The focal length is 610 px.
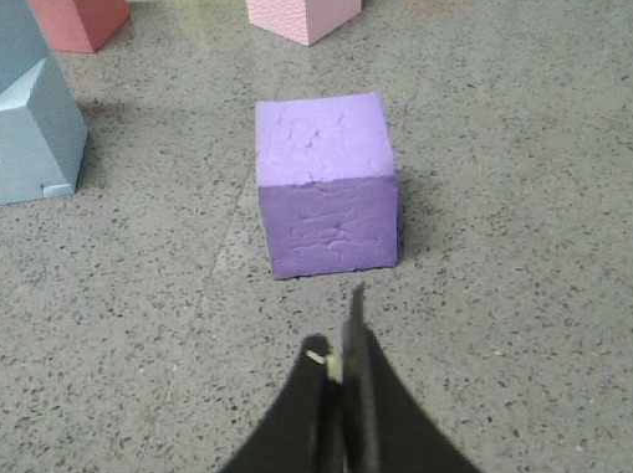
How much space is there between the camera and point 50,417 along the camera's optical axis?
251 mm

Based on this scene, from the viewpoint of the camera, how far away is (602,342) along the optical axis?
25.2 centimetres

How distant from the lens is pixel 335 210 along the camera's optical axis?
259 millimetres

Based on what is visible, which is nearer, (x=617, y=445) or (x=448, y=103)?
(x=617, y=445)

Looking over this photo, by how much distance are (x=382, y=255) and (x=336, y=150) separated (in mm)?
55

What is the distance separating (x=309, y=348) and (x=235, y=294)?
183 millimetres

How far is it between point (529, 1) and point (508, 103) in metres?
0.134

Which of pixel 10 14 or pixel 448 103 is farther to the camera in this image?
pixel 448 103

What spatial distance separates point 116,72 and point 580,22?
1.074 ft

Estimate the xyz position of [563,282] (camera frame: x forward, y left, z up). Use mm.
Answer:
(274, -111, -21)

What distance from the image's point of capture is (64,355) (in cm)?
27.1

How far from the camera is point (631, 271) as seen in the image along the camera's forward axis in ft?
0.904

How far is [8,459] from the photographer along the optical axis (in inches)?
9.48

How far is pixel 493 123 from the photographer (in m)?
0.356

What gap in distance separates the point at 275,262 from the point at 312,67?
186 millimetres

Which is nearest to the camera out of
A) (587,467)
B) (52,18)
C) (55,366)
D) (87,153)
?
(587,467)

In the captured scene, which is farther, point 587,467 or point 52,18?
point 52,18

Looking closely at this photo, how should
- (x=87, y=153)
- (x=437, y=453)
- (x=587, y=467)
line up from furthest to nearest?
(x=87, y=153) > (x=587, y=467) > (x=437, y=453)

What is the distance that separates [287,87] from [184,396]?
22.2cm

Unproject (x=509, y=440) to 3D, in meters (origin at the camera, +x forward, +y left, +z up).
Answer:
(0.228, -0.071, -0.075)

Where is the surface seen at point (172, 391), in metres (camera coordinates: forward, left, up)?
(0.254, 0.059, -0.063)

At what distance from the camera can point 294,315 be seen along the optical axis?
27.4 cm

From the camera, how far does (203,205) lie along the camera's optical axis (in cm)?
32.9
